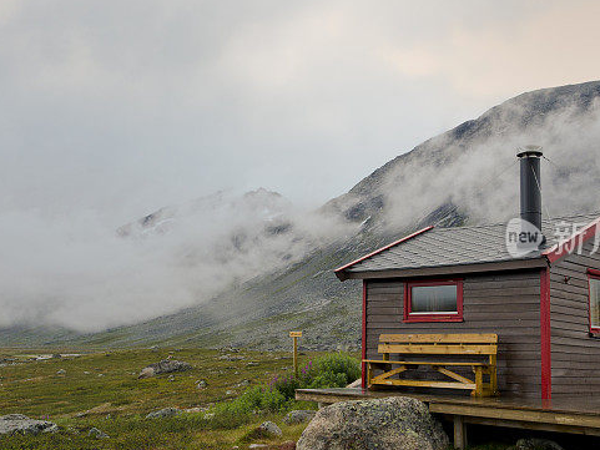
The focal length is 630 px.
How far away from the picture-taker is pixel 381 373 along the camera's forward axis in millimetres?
20769

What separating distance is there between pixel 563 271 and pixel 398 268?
4.81m

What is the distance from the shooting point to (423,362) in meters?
19.3

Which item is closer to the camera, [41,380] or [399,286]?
[399,286]

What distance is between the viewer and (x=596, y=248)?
20237mm

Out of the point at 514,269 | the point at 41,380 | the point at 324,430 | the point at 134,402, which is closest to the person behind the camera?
the point at 324,430

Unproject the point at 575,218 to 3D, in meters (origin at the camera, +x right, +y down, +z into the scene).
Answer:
(9.26, -0.19, 21.41)

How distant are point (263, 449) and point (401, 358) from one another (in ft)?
18.8

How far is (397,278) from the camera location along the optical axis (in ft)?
68.0

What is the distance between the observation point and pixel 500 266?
18.1 meters

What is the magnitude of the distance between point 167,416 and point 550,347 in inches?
632

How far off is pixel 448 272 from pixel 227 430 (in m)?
9.07

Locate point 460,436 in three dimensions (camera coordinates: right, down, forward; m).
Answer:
(4.18, 5.53, 16.36)

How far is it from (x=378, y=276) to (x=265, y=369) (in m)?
44.2

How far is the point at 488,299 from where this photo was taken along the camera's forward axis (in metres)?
18.7

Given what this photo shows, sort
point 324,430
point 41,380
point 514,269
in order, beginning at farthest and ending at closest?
point 41,380
point 514,269
point 324,430

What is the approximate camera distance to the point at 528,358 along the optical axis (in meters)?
17.7

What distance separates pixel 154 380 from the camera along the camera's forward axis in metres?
58.3

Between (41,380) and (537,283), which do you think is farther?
(41,380)

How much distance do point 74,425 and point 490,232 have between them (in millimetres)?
18444

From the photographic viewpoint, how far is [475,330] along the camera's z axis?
1883cm

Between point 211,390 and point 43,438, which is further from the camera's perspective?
point 211,390

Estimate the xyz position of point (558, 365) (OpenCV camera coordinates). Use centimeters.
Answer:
(724, 397, 1777)
